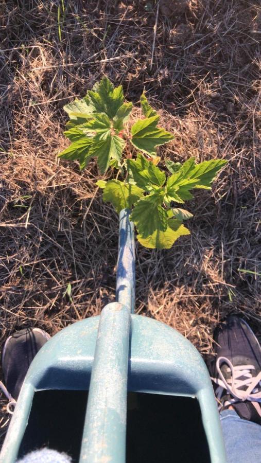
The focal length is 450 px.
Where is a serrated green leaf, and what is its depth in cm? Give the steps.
Position in the image: (192, 177)
Opposite edges: (167, 192), (225, 160)
Apparent span = √((225 - 167)² + (192 - 160)²) = 66 px
True span ≈ 9.5 cm
Distance from the camera = focal length · true span / apparent span = 450 · 9.5 / 66 = 64.8 cm
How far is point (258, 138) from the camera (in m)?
0.792
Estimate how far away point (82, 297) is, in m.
0.799
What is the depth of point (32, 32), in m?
0.791
